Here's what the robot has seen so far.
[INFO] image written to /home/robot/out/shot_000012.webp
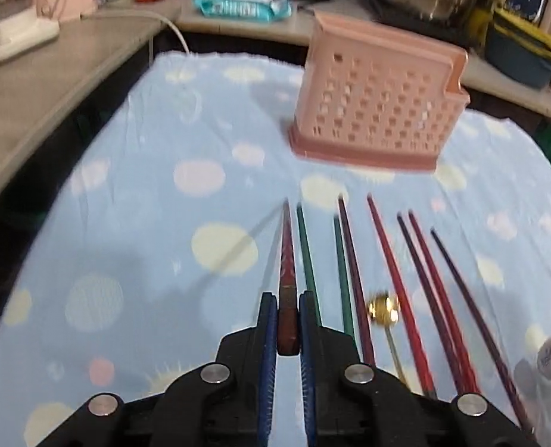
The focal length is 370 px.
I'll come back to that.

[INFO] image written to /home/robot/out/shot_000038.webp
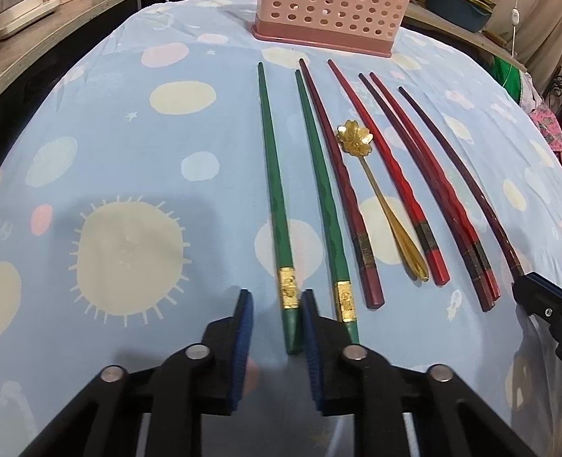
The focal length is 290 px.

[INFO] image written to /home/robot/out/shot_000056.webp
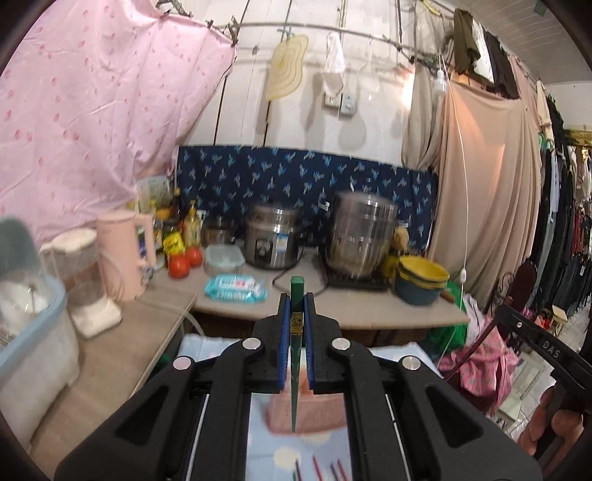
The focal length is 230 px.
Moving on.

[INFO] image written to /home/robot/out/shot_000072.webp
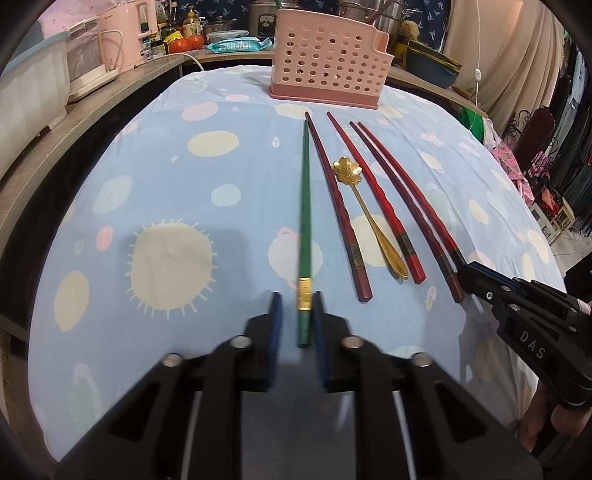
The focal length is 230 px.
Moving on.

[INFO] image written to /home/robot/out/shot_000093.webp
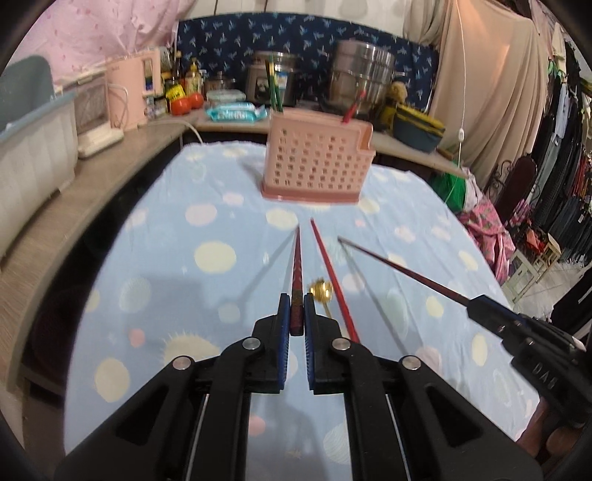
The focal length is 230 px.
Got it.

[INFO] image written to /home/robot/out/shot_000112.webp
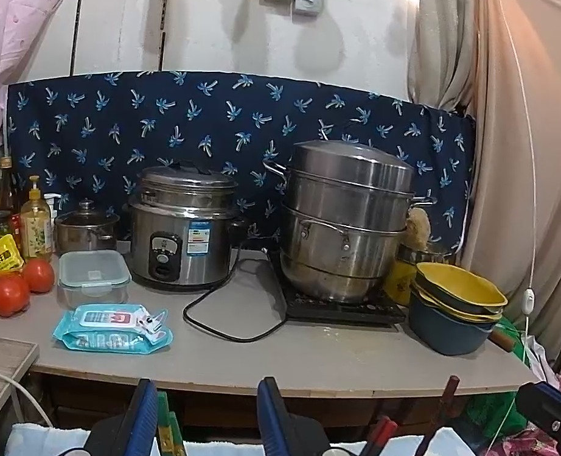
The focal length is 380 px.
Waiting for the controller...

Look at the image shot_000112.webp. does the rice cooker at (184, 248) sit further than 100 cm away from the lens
no

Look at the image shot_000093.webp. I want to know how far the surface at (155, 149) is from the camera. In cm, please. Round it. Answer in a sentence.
The picture puts the surface at (155, 149) at a depth of 40 cm.

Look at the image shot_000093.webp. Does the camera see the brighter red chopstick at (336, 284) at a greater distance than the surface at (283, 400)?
yes

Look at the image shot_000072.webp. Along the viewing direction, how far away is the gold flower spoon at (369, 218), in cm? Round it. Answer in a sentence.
Relative to the camera, the gold flower spoon at (369, 218) sits at a depth of 17 cm.

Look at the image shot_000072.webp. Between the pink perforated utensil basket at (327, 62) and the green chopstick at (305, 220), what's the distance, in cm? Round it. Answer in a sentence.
In the real scene, the pink perforated utensil basket at (327, 62) and the green chopstick at (305, 220) are separated by 26 cm, point to point.

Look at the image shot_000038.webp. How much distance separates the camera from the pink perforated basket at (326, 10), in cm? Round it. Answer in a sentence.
Along the camera's viewing axis, the pink perforated basket at (326, 10) is 26 cm out.

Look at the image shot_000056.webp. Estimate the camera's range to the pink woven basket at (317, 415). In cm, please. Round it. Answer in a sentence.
The pink woven basket at (317, 415) sits 30 cm from the camera.

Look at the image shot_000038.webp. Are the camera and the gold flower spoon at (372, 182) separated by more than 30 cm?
no

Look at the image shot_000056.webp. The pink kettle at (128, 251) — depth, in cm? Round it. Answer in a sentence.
The distance from the camera to the pink kettle at (128, 251) is 50 cm.

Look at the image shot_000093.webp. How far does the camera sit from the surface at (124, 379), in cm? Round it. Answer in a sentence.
The distance from the camera to the surface at (124, 379) is 14 cm.

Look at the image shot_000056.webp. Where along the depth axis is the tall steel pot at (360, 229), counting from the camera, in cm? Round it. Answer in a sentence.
The distance from the camera to the tall steel pot at (360, 229) is 82 cm.

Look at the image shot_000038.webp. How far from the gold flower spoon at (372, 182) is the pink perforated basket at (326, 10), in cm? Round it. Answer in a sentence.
Between the pink perforated basket at (326, 10) and the gold flower spoon at (372, 182), the distance is 24 cm.

